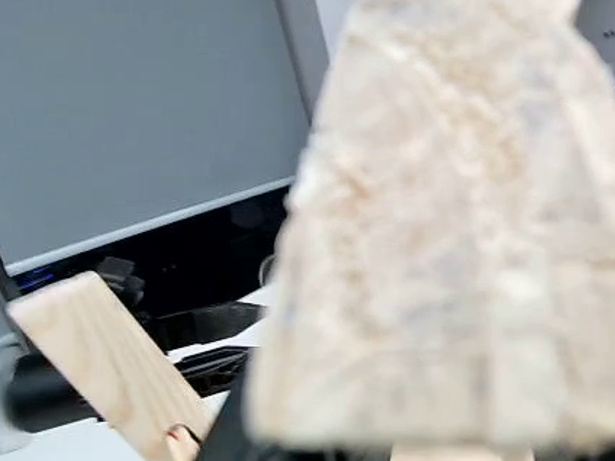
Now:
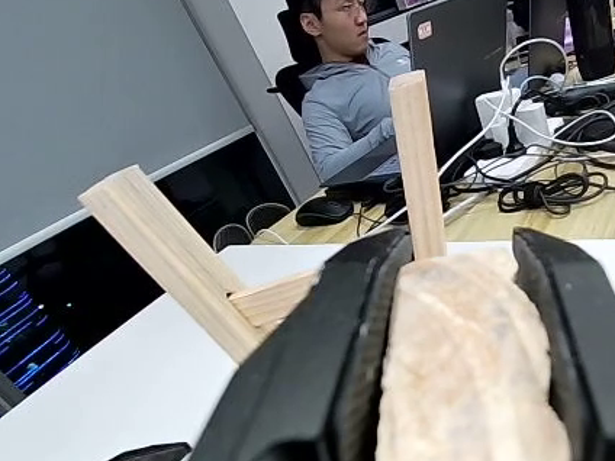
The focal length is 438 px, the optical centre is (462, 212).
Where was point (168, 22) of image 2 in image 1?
[277, 72]
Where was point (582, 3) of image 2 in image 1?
out of view
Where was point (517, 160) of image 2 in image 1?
hidden
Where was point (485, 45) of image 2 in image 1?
hidden
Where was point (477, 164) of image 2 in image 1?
hidden
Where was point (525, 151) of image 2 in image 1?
hidden
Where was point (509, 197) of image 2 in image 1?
hidden
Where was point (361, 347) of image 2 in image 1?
on the gripper
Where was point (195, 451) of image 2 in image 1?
on the gripper
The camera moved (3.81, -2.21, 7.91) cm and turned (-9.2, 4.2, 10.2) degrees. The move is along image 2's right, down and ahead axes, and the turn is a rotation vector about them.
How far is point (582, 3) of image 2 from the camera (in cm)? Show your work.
Same point in image 1: out of view, so can't triangulate
Depth ≈ 95.8 cm
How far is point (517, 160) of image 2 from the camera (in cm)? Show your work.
Same point in image 1: hidden, so can't triangulate
Depth ≈ 65.7 cm
